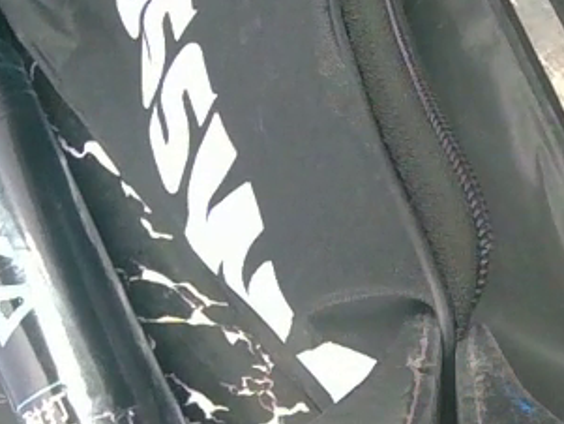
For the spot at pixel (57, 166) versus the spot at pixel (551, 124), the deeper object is the spot at pixel (57, 166).
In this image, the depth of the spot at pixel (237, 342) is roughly 16 inches.
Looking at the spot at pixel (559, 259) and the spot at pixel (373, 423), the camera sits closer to the spot at pixel (373, 423).
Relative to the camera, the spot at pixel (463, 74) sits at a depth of 14 inches.
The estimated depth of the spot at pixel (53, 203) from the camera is 16 inches.
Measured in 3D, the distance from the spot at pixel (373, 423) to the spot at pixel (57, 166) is 14 inches.
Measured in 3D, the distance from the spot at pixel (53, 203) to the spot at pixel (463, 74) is 8 inches.
